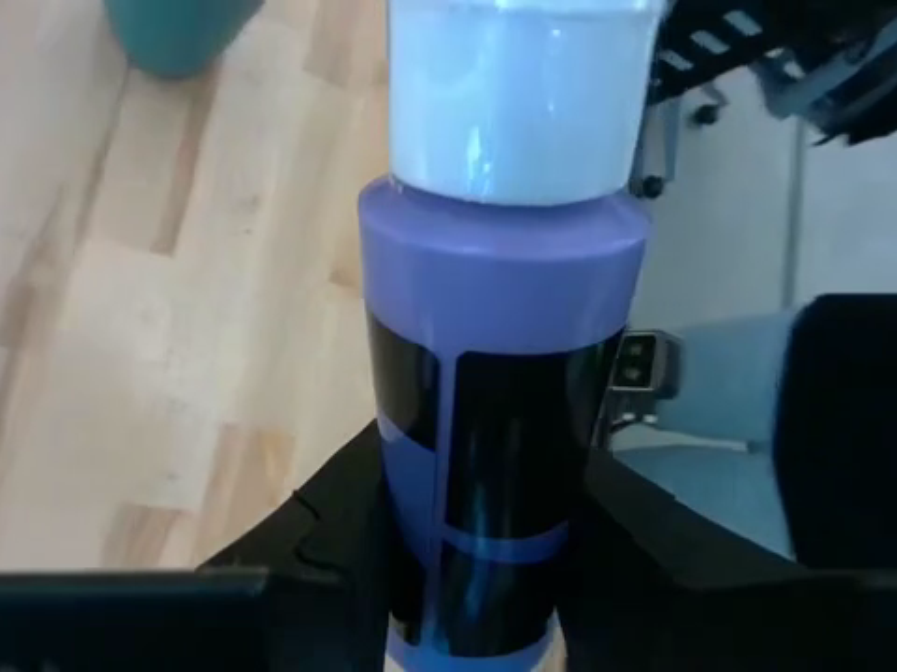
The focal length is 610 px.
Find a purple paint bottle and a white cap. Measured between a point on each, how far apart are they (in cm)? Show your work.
Purple paint bottle: at (501, 282), depth ≈ 5.8 cm
White cap: at (518, 71), depth ≈ 5.3 cm
Offset in the image plane ≈ 1.8 cm
Depth offset = 5.8 - 5.3 = 0.5 cm
Total distance = √(offset in the image plane² + depth offset²) = √(1.8² + 0.5²) = 1.9 cm
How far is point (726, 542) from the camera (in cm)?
6.4
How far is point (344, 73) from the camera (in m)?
0.38
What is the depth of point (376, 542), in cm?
7.5
